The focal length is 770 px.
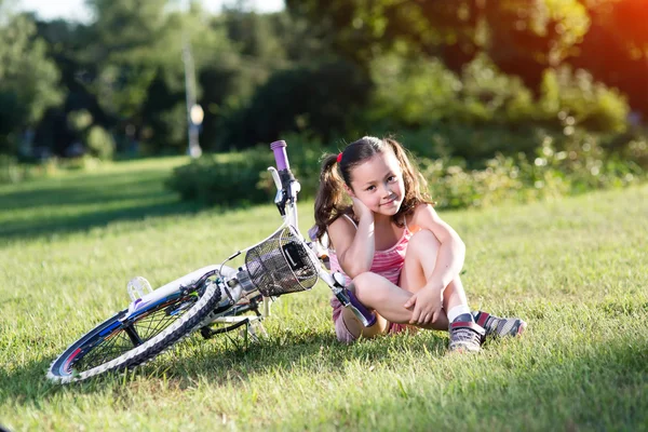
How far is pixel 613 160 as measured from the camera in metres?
12.4

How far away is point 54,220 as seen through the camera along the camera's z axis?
11.9 metres

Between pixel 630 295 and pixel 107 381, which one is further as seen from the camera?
pixel 630 295

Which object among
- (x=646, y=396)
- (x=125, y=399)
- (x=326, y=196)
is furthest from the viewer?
(x=326, y=196)

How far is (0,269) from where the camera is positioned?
6.85 meters

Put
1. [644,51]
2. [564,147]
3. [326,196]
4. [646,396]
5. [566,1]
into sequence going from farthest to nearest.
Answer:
[644,51]
[566,1]
[564,147]
[326,196]
[646,396]

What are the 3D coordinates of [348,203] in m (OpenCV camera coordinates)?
(0.12, -0.06, 3.87)

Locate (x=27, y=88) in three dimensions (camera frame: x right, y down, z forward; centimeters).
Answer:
(-1295, -559, 3344)

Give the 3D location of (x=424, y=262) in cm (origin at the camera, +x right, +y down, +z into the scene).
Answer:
(47, 22, 353)

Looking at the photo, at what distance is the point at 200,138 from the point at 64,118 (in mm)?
8218

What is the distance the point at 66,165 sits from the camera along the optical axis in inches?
1092

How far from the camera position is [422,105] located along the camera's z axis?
59.2ft

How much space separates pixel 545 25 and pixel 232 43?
38.5m

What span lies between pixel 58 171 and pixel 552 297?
24.5m

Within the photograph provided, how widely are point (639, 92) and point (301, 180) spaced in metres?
29.7

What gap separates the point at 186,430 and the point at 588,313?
2.14 m

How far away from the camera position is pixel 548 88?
18766 millimetres

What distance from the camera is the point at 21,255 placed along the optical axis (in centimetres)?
779

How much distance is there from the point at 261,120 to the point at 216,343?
17821mm

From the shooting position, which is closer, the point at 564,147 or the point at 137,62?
the point at 564,147

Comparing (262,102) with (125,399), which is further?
(262,102)

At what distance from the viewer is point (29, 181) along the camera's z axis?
23.2 meters

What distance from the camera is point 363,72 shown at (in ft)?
66.7
